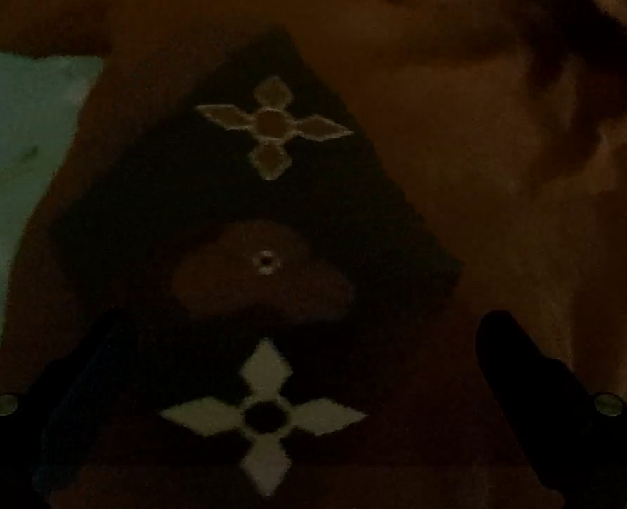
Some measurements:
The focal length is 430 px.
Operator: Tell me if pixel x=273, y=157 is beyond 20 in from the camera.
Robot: No
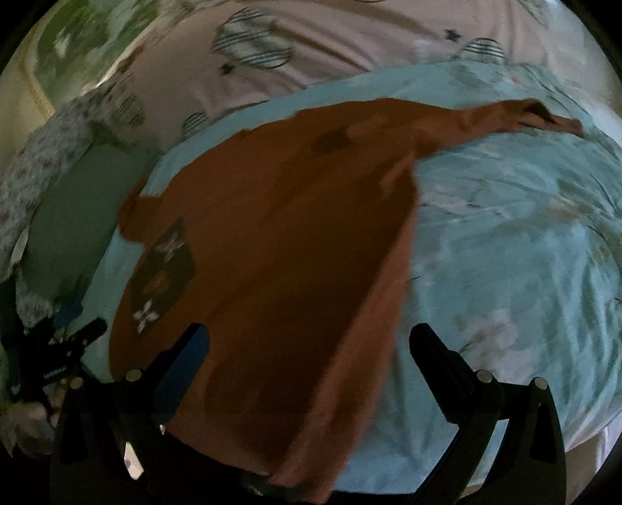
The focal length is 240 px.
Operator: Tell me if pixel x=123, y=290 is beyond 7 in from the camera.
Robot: Yes
